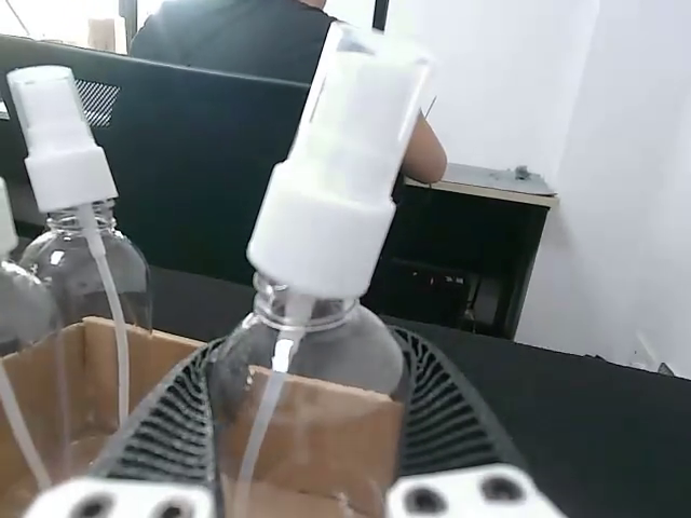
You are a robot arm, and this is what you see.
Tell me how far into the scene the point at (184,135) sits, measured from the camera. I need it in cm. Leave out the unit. 67.5
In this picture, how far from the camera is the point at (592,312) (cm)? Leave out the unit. 143.1
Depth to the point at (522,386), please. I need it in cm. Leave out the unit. 28.2
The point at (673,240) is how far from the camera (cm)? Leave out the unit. 107.5
